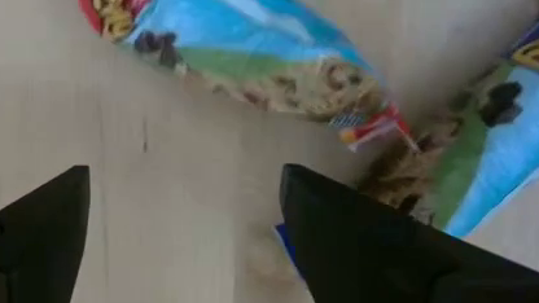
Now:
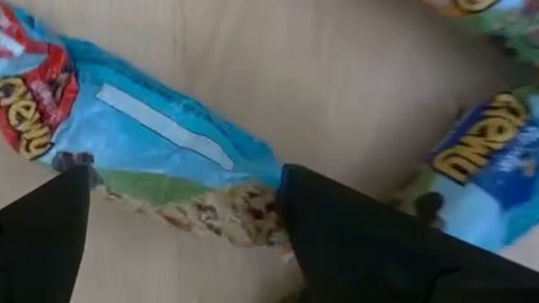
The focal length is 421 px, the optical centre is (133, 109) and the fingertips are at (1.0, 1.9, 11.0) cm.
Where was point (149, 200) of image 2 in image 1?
[229, 75]
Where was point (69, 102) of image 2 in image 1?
out of view
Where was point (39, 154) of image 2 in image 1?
[122, 36]
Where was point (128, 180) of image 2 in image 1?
[210, 56]
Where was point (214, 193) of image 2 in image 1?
[294, 65]
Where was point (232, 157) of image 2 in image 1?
[313, 34]
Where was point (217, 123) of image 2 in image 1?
[296, 4]
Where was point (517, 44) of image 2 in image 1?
out of view
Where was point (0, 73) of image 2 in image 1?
out of view
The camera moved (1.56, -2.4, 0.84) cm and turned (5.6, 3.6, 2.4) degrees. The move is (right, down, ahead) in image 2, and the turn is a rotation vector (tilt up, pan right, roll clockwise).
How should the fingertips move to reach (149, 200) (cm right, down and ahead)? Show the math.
Same point in image 1: (229, 75)
Lens distortion: small
Without the rotation = (229, 75) rotated by (-5.6, -3.6, -2.4) degrees = (201, 113)
Parallax in y = 113 − 200 = -87 px
Pixels from centre = 113 − 109 = 4 px
Depth = (focal length × move down − pixels from centre × move ahead) ÷ parallax = (421 × (-2.4) − 4 × 0.84) ÷ (-87) = (-1010.4 − 3.36) ÷ (-87) = -1013.76 ÷ (-87) = 11.7 cm
Right of the camera = (x − centre x) × depth ÷ focal length = (149 − 133) × 11.7 ÷ 421 = 0.4 cm
Down from the camera = (y − centre y) × depth ÷ focal length = (200 − 109) × 11.7 ÷ 421 = 2.5 cm
From the fingertips = (right, down, depth) − fingertips = (0.4, 2.5, 11.7) − (1.0, 1.9, 11.0) = (-0.6, 0.6, 0.7) cm
If I closed now, would that point be between the fingertips? yes
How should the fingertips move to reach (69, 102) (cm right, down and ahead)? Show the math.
Same point in image 1: out of view, so can't triangulate
Depth ≈ 12.2 cm
Right of the camera = (x − centre x) × depth ÷ focal length = (69 − 133) × 12.2 ÷ 421 = -1.9 cm
Down from the camera = (y − centre y) × depth ÷ focal length = (102 − 109) × 12.2 ÷ 421 = -0.2 cm
From the fingertips = (right, down, depth) − fingertips = (-1.9, -0.2, 12.2) − (1.0, 1.9, 11.0) = (-2.9, -2.1, 1.2) cm
If I closed now, would that point be between the fingertips? no
